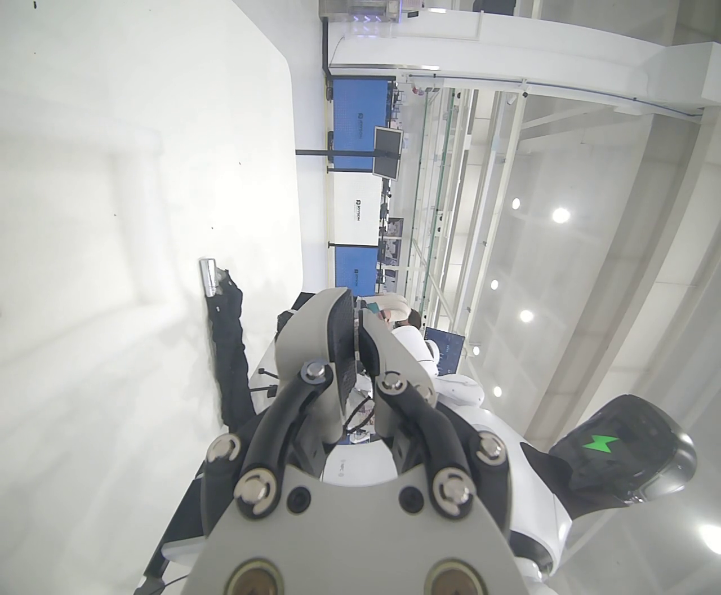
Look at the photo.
Is the distance from the camera to the surface at (x=386, y=282) smaller than the distance from the camera to the surface at (x=569, y=327)?
=> No.
If I'm looking through this camera, how far away is the surface at (x=424, y=136)? Use a full sentence.
=> The distance from the camera to the surface at (x=424, y=136) comes out to 4.59 meters.
Does the surface at (x=584, y=429) lie farther from the camera than the surface at (x=125, y=369)?
=> Yes.
